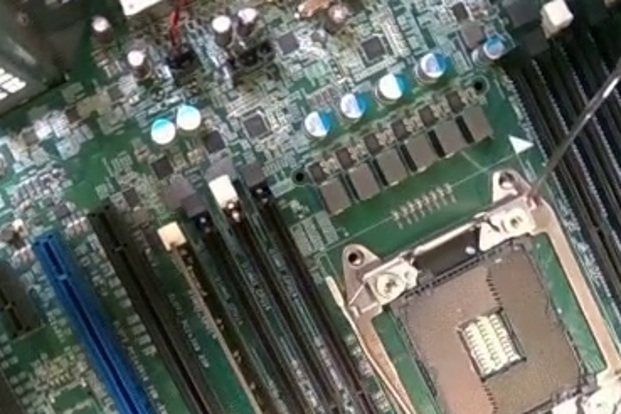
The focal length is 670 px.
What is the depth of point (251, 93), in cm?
21.7
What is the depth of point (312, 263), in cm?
22.1
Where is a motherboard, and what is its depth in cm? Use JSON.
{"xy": [0, 196], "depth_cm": 21.9}
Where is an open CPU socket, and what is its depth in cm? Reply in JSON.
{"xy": [490, 339], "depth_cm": 22.3}
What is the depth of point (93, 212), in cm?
21.0
